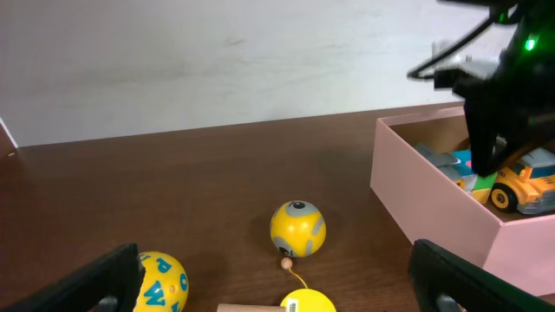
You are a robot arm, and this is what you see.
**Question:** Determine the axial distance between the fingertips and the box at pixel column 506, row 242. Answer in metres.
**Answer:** 0.078 m

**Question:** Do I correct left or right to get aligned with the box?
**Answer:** right

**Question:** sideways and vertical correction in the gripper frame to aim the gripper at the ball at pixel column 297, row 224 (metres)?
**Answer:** right: 0.019 m / down: 0.105 m

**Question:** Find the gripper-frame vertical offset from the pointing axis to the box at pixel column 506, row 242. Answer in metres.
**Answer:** down: 0.067 m

